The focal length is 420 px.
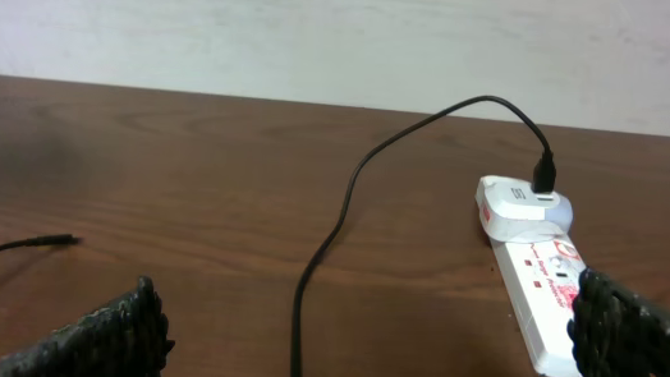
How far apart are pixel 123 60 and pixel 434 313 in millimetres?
563

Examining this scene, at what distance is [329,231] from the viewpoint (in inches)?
14.80

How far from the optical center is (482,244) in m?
0.366

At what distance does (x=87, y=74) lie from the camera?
631 mm

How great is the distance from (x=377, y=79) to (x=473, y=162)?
0.194 metres

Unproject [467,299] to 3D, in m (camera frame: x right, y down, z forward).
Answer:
(0.101, 0.085, 0.314)

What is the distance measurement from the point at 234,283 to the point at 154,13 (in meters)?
0.433

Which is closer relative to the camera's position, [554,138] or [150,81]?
[554,138]

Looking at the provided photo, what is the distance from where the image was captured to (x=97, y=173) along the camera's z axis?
44.6 centimetres

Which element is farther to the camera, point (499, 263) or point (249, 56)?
point (249, 56)

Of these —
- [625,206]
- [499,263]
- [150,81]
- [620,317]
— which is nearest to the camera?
[620,317]

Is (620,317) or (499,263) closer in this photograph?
(620,317)

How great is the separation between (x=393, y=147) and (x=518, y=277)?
9.74 inches

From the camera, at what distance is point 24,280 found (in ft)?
1.053

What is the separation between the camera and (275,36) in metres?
0.571

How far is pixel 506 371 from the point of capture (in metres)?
0.266

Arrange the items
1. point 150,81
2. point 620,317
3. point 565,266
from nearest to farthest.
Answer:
point 620,317 < point 565,266 < point 150,81

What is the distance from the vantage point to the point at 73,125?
21.00 inches

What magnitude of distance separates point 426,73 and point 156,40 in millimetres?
384

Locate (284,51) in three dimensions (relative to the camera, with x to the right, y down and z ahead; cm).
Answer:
(-7.0, -19.3, 58.2)

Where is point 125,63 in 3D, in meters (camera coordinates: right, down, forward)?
(-0.304, -0.183, 0.615)

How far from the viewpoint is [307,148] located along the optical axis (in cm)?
50.4

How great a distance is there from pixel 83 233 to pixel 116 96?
320 millimetres
